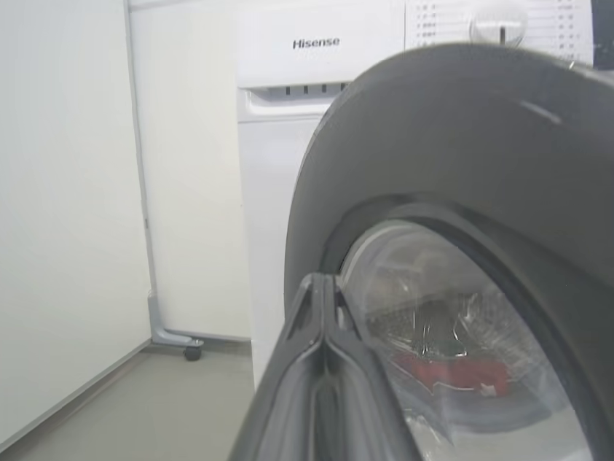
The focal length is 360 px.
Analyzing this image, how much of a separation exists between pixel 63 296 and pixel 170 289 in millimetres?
308

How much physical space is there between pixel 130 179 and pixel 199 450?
736mm

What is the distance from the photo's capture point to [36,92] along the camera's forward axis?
2.544 ft

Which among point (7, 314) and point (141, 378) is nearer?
point (7, 314)

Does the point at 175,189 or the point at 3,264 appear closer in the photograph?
the point at 3,264

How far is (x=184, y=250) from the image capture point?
1.092 meters

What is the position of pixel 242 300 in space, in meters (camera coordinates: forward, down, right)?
(1.077, 0.211, -0.192)

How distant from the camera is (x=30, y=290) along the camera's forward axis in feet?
2.661

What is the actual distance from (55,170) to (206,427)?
0.718 metres

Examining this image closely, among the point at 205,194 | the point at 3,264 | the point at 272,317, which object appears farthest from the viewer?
the point at 205,194

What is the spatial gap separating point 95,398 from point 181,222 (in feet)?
1.853

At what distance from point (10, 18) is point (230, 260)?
0.740m

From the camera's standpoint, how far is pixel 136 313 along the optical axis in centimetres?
112.1

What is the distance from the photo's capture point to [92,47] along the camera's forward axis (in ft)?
2.904

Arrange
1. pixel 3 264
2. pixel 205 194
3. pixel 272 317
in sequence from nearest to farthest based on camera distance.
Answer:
pixel 272 317, pixel 3 264, pixel 205 194

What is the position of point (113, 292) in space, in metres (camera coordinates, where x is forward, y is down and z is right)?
(1.034, 0.179, -0.551)

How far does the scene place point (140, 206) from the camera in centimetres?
109.1

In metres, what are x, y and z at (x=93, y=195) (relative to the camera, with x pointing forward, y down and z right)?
(0.939, -0.092, -0.558)

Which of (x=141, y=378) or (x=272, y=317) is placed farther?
(x=141, y=378)

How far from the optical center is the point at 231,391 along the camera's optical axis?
103.9 cm

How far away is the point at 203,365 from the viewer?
3.900 ft

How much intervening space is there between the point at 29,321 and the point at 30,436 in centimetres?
32.0

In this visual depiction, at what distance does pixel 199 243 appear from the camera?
1072mm
